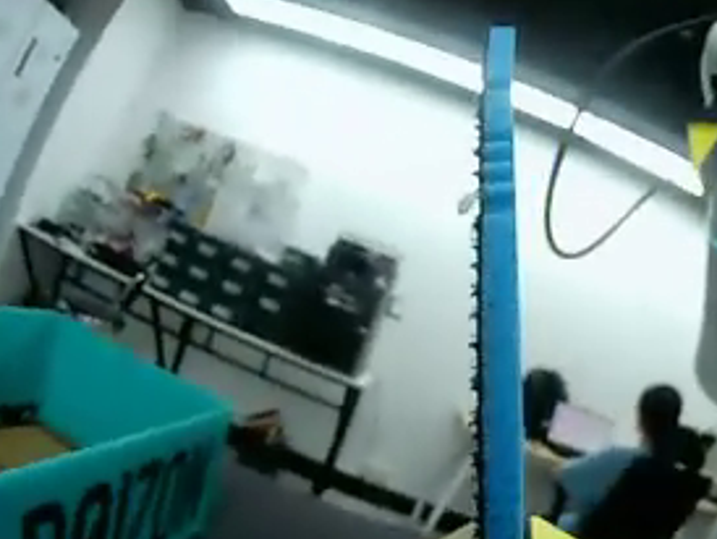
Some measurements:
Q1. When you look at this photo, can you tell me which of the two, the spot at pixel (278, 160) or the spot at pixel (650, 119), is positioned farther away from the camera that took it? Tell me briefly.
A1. I think the spot at pixel (278, 160).

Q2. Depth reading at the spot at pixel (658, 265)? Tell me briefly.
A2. That's 301 cm.

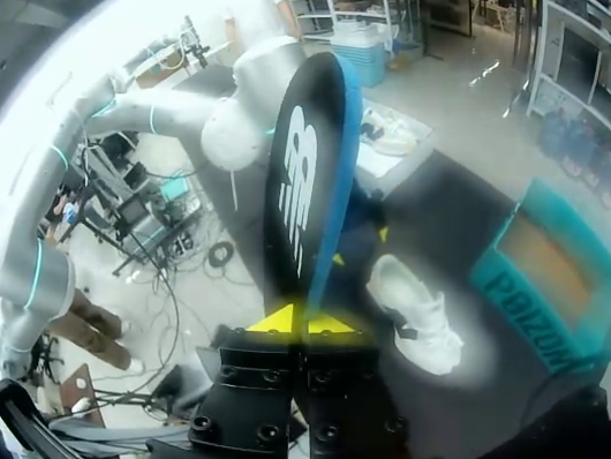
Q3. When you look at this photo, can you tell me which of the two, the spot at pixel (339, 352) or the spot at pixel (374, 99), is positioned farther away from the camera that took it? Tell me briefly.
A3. I think the spot at pixel (374, 99).

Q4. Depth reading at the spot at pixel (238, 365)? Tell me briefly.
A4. That's 7 cm.

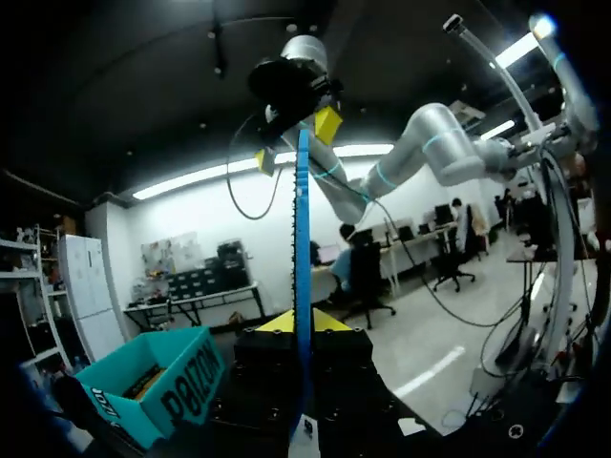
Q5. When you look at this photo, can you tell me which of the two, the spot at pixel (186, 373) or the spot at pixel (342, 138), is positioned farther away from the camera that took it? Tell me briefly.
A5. I think the spot at pixel (342, 138).

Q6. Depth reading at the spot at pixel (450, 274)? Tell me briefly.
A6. That's 233 cm.

